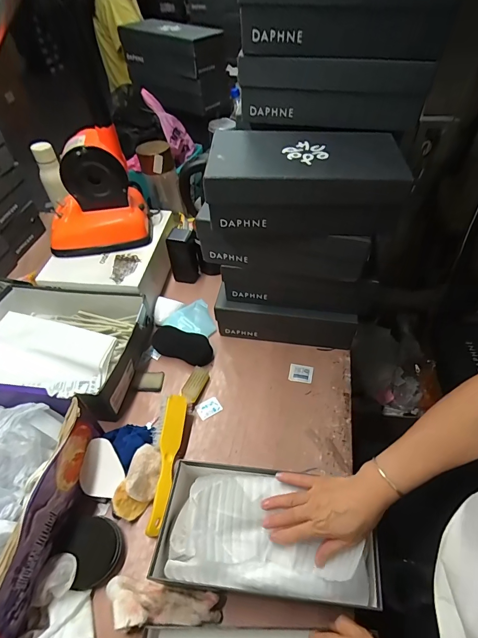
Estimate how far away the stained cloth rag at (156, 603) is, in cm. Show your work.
Edges: (111, 604), (218, 596)
Physical size ≈ 14.5 cm
Size in pixels = √((218 − 111)² + (604 − 596)²) = 107 px
Focal length ≈ 350 px
Depth = focal length × physical size / size in pixels = 350 × 14.5 / 107 = 47.4 cm
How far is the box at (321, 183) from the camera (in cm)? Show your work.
Edges: (203, 182), (413, 186)
Physical size ≈ 34.1 cm
Size in pixels = √((413 − 203)² + (186 − 182)²) = 210 px
Depth = focal length × physical size / size in pixels = 350 × 34.1 / 210 = 56.8 cm
